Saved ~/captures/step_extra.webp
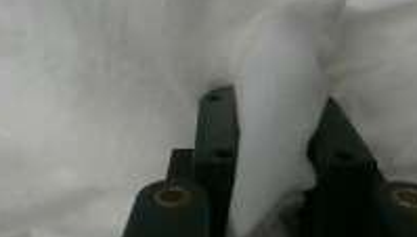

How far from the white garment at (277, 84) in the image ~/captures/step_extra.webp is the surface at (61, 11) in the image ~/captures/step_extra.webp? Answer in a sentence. It comes to 2.9 inches.
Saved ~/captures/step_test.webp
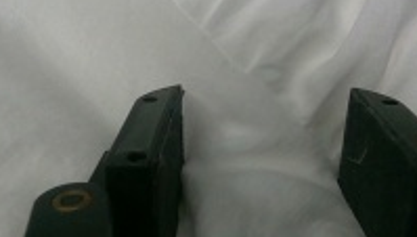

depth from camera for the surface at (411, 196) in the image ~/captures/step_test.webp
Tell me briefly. Somewhere near 3.0 inches.
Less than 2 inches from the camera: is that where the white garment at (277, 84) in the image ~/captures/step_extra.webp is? nope
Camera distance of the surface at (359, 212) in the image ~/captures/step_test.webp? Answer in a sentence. The surface at (359, 212) in the image ~/captures/step_test.webp sits about 3.9 inches away.
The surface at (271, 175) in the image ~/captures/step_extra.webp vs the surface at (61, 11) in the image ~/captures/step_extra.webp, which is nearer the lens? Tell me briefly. the surface at (271, 175) in the image ~/captures/step_extra.webp
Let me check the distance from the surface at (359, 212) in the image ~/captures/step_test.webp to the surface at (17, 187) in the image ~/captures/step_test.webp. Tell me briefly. Around 3.5 inches, point to point.
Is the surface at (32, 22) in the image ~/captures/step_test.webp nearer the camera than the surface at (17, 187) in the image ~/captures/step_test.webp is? nope
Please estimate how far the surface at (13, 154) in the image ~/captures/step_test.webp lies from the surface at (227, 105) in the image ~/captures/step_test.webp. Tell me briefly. Around 2.5 inches, point to point.
